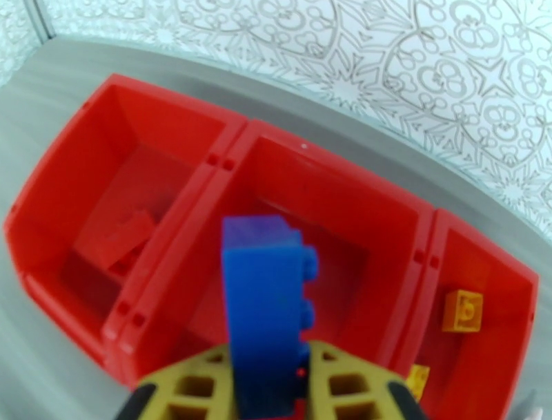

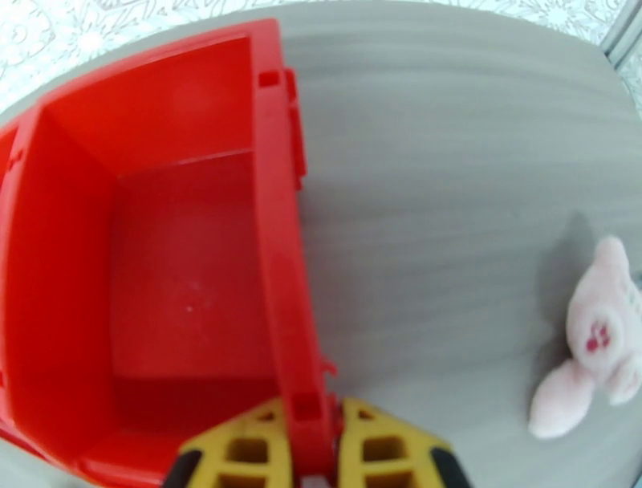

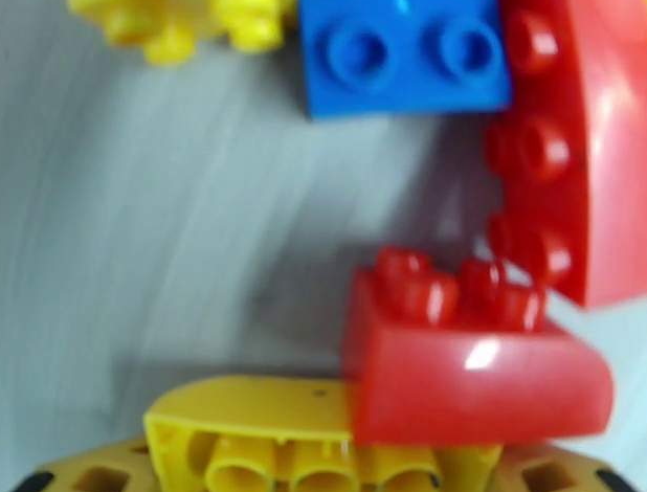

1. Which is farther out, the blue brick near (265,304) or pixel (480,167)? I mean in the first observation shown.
pixel (480,167)
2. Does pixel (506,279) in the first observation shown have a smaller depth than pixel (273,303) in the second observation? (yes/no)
no
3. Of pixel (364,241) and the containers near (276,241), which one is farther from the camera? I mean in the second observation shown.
pixel (364,241)
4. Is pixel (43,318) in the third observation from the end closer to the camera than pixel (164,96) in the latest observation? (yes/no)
no
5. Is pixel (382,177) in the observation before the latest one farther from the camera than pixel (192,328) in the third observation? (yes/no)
yes
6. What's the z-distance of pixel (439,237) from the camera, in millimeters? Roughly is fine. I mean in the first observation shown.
138
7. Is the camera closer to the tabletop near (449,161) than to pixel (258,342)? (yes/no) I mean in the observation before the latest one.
no
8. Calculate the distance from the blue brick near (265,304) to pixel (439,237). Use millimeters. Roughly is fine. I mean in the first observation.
118
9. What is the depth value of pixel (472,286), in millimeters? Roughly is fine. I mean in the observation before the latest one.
150
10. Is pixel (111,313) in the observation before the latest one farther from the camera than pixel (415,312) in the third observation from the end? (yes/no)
yes
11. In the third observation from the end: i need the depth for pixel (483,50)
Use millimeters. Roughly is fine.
157
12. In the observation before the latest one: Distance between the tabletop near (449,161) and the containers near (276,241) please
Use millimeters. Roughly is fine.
129
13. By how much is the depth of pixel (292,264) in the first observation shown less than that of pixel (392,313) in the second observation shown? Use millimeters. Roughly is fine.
83
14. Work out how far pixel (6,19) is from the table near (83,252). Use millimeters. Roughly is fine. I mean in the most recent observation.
61
